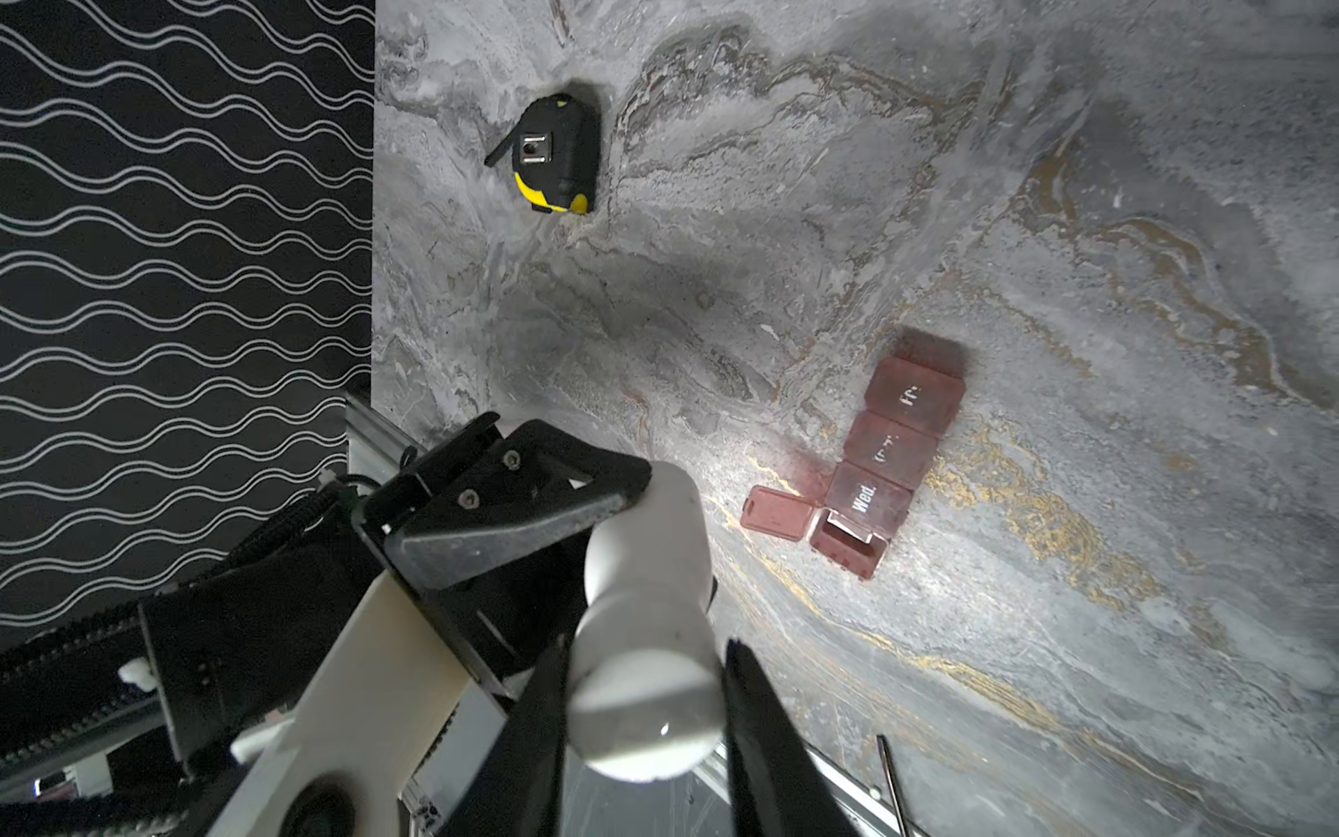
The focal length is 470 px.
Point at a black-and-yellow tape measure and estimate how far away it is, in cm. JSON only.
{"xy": [551, 141], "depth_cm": 33.7}
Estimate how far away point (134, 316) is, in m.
0.476
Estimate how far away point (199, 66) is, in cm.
45.9
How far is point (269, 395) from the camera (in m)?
0.593
